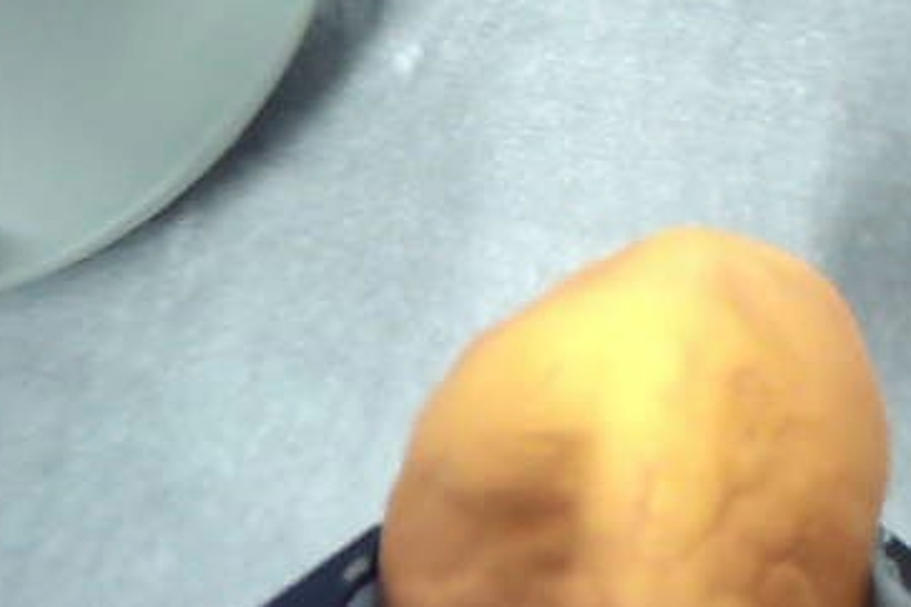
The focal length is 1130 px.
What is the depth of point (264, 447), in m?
0.311
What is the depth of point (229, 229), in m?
0.319
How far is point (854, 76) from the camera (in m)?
0.300
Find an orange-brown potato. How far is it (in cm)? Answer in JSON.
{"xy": [636, 505], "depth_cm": 9.7}
